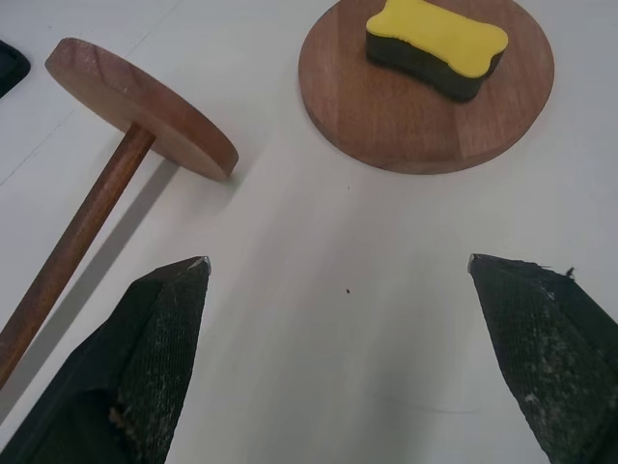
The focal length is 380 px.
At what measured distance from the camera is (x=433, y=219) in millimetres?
196

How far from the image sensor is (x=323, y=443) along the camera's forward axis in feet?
0.544

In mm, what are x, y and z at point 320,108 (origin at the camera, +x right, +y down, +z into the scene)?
(6, -71, 218)

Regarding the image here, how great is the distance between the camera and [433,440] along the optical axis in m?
0.161

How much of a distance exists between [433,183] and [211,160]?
0.115 meters

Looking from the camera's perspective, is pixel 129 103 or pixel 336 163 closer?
pixel 129 103

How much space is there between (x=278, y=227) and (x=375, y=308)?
0.066 metres

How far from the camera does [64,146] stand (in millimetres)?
246

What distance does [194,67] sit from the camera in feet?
0.842

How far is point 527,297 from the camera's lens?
0.077 meters

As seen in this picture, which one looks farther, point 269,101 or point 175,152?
point 269,101

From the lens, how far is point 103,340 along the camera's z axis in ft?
0.210

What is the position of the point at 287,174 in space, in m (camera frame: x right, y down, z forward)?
(-0.012, -0.034, 0.217)

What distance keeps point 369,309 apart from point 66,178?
202mm

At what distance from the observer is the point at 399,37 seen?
0.661 feet

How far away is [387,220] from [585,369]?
0.140m

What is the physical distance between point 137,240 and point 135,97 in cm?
9.4

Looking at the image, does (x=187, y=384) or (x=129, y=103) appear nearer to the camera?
(x=187, y=384)

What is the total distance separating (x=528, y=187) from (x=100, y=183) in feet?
0.691

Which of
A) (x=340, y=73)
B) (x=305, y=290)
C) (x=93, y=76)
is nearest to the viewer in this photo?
(x=93, y=76)

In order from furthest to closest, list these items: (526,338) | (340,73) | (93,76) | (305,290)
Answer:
1. (340,73)
2. (305,290)
3. (93,76)
4. (526,338)

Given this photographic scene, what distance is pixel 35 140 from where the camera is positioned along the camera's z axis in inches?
9.91

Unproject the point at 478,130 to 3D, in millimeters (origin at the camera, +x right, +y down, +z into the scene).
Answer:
(90, -55, 201)
